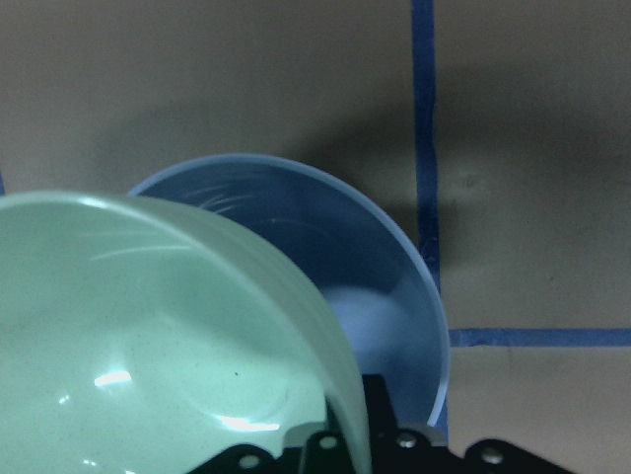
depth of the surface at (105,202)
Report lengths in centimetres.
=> Approximately 15.0 centimetres
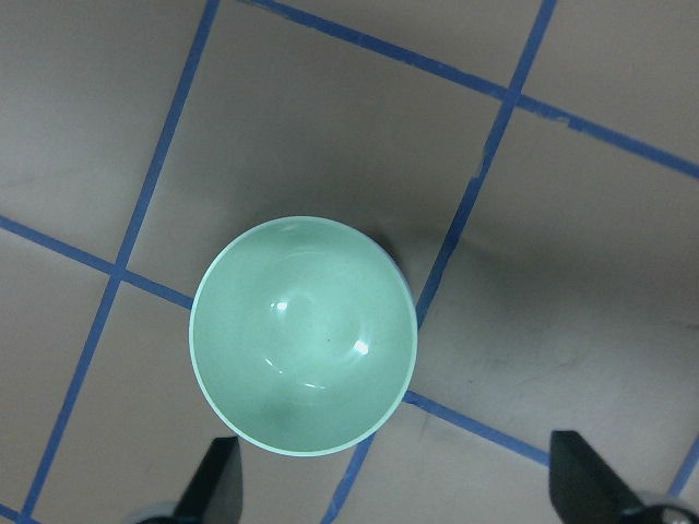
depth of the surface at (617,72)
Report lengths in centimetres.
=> Approximately 37.1 centimetres
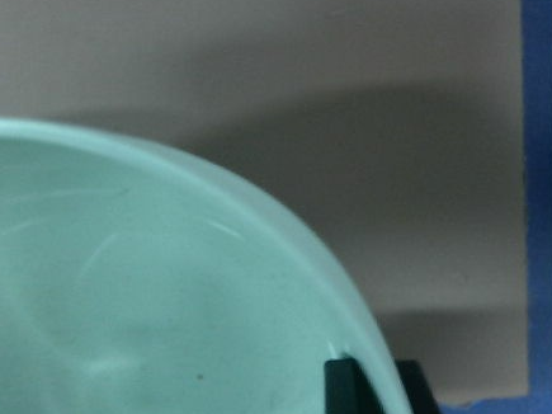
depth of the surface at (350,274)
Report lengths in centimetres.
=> Approximately 18.4 centimetres
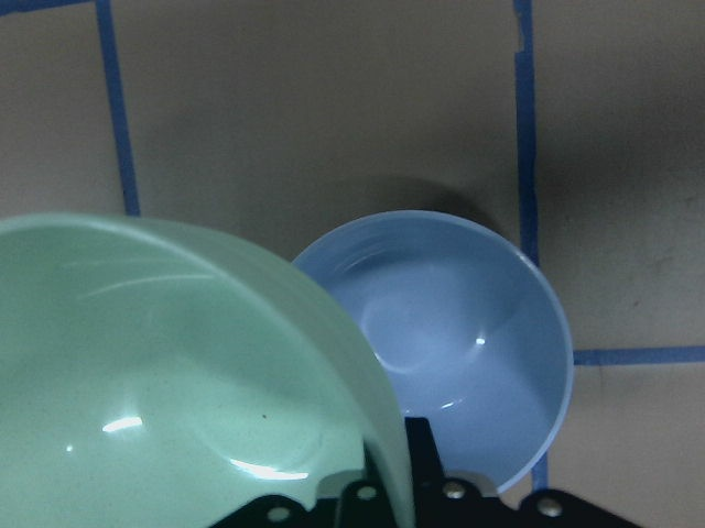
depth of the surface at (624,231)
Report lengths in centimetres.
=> Approximately 28.6 centimetres
